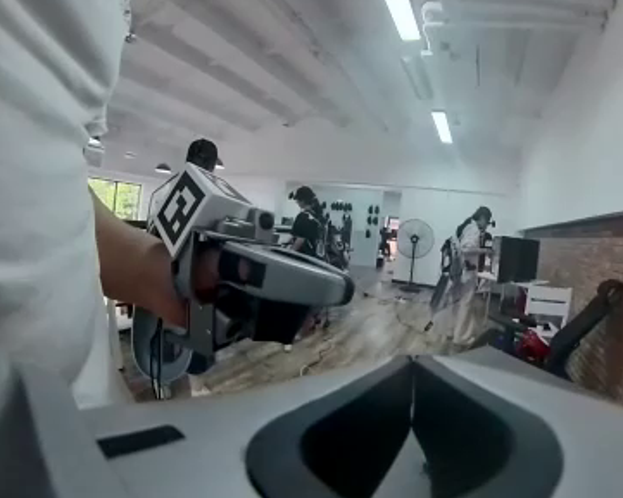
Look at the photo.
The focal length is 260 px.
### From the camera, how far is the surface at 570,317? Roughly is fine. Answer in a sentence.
The surface at 570,317 has a depth from the camera of 57 inches.

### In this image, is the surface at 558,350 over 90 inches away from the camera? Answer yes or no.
no

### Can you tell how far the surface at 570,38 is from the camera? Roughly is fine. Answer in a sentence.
The distance from the camera to the surface at 570,38 is 42 inches.

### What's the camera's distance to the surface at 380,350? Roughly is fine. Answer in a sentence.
The distance from the camera to the surface at 380,350 is 96 inches.

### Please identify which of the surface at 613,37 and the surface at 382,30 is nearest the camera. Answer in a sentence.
Out of the surface at 613,37 and the surface at 382,30, closest to the camera is the surface at 613,37.

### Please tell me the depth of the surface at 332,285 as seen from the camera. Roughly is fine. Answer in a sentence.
Relative to the camera, the surface at 332,285 sits at a depth of 8 inches.

